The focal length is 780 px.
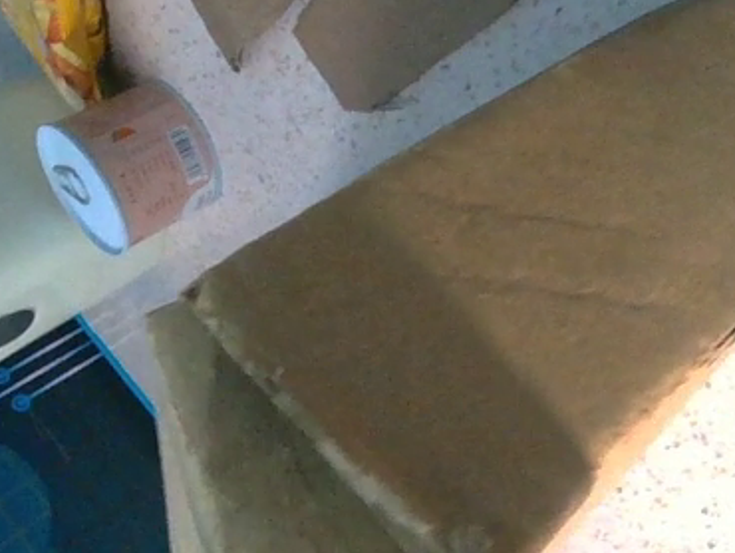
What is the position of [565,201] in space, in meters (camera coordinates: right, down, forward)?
(0.029, -0.011, 0.115)

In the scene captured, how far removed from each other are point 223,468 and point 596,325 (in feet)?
0.168

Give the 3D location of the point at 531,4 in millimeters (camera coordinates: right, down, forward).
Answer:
(48, -79, 227)

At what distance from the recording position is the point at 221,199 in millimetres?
441

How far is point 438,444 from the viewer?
0.088 meters

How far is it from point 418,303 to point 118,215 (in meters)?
0.319

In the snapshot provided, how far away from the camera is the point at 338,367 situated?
0.094 metres

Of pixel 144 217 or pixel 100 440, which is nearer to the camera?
pixel 144 217

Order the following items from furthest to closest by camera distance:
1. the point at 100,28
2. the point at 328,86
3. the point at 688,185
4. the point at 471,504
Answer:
the point at 100,28 → the point at 328,86 → the point at 688,185 → the point at 471,504

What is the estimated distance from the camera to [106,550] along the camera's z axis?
77.4 cm

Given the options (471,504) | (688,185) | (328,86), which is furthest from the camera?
(328,86)

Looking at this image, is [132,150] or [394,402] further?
[132,150]

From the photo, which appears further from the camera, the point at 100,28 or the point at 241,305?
the point at 100,28

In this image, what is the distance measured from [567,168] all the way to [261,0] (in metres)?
0.210

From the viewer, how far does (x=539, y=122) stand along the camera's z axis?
0.124 meters

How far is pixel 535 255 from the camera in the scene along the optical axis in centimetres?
10.7

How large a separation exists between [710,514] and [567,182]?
0.210 m

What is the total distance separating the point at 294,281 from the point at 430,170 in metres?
0.027

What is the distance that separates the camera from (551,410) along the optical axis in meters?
0.093

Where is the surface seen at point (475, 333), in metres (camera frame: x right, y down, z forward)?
(0.014, 0.007, 0.098)

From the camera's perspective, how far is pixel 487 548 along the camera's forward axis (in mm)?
82

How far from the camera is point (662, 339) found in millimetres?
103
